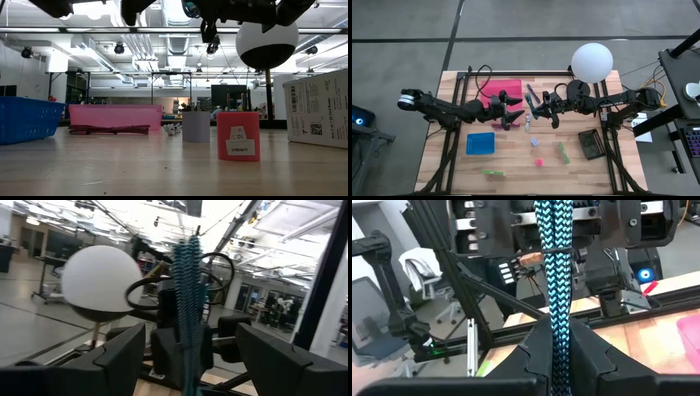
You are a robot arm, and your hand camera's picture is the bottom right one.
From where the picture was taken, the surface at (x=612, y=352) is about 71 millimetres away.
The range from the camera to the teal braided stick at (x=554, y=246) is 86 millimetres.
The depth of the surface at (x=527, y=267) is 1664 millimetres.
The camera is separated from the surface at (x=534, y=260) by 1635 millimetres.
